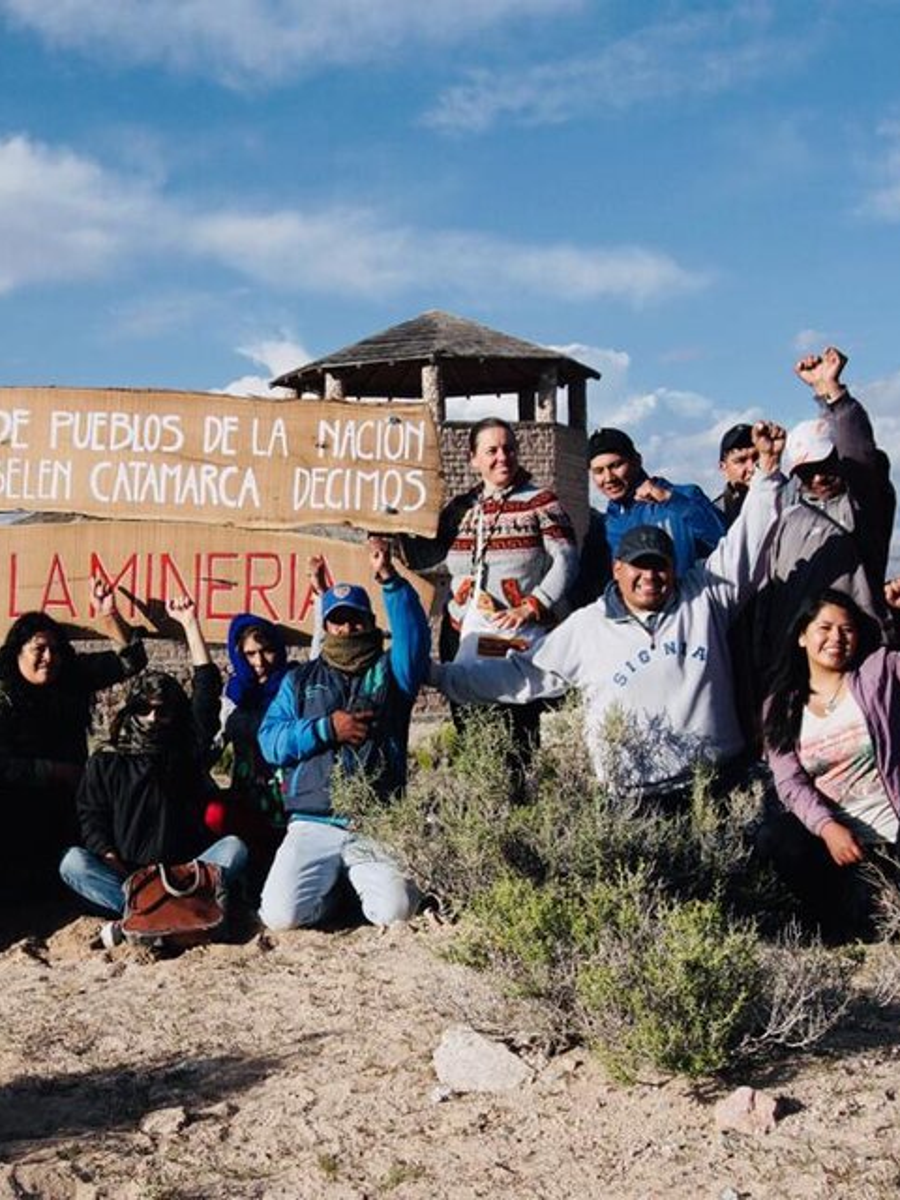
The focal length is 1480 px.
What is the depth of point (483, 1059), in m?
4.047
